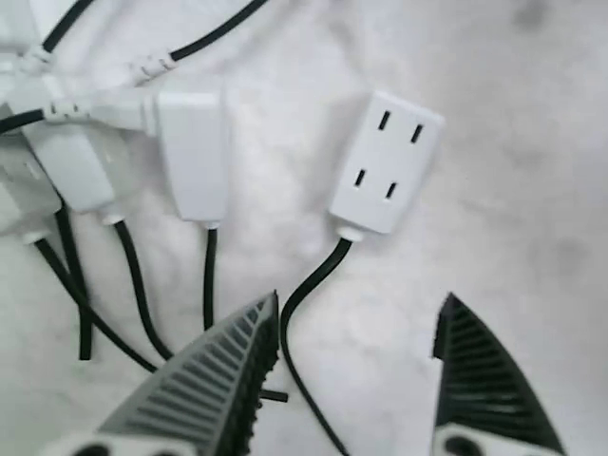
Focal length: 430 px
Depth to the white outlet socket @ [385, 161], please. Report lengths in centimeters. Roughly 15.4 cm
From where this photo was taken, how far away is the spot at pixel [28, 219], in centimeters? Roughly 16.4 cm
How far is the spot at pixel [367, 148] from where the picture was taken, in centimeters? Roughly 15.3 cm
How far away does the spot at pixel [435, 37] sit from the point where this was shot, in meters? Roughly 0.157 m
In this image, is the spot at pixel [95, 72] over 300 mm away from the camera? No
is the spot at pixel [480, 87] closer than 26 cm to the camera Yes
